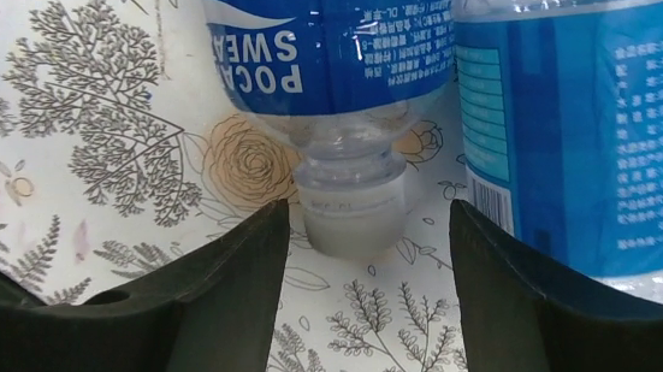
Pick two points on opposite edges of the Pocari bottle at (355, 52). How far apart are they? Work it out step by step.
Physical span ≈ 5.4 cm
Edge pixels: (215, 55), (451, 51)
Apparent span = √((451 - 215)² + (55 - 51)²) = 236 px
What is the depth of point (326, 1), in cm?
9.2
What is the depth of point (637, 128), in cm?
10.0
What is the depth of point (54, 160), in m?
0.17
